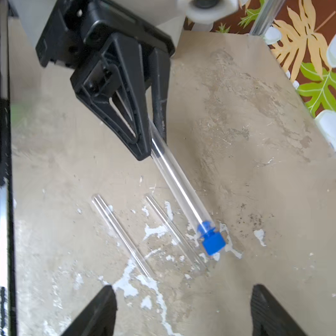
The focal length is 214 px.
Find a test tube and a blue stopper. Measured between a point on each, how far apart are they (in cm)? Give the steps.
Test tube: at (178, 183), depth ≈ 15.3 cm
Blue stopper: at (209, 237), depth ≈ 14.3 cm
Offset across the image ≈ 4.0 cm
Depth offset = 15.3 - 14.3 = 1.0 cm
Distance = √(offset across the image² + depth offset²) = √(4.0² + 1.0²) = 4.1 cm
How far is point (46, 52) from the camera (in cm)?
15.4
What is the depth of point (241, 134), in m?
0.498
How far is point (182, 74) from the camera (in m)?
0.531
